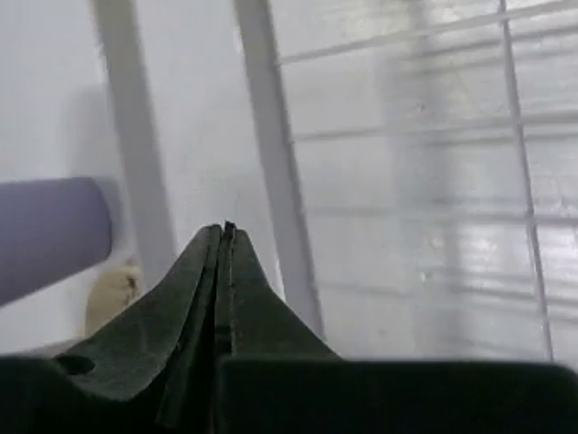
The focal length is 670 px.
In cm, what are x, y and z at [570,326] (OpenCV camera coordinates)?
(9.0, 3.5, 22.3)

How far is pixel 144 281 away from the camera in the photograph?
0.639 ft

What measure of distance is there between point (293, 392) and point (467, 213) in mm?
215

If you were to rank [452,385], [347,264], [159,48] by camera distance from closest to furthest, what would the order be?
[452,385] → [347,264] → [159,48]

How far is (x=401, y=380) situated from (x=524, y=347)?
0.716 feet

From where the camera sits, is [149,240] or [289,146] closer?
[149,240]

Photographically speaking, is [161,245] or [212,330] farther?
[161,245]

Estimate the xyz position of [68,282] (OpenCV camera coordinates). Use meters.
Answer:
(-0.163, 0.049, 0.487)

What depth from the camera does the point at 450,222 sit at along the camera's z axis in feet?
0.80

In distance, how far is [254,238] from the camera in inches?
12.80

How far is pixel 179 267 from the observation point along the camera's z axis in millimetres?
116

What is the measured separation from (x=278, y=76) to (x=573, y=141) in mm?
96

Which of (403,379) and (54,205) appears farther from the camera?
(54,205)

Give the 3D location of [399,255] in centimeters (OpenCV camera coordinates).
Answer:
(4.3, 1.5, 26.5)

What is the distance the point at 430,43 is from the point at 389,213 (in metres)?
0.07

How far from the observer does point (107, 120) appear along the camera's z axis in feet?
1.31

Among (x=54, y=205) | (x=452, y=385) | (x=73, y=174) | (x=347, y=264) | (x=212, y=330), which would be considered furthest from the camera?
(x=73, y=174)

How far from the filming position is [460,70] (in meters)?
0.23

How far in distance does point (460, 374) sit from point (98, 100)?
15.55 inches

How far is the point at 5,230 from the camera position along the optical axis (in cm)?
37.1

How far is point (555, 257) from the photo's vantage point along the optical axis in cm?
22.0

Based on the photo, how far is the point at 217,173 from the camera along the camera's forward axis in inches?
13.13

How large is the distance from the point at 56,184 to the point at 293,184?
0.23 meters
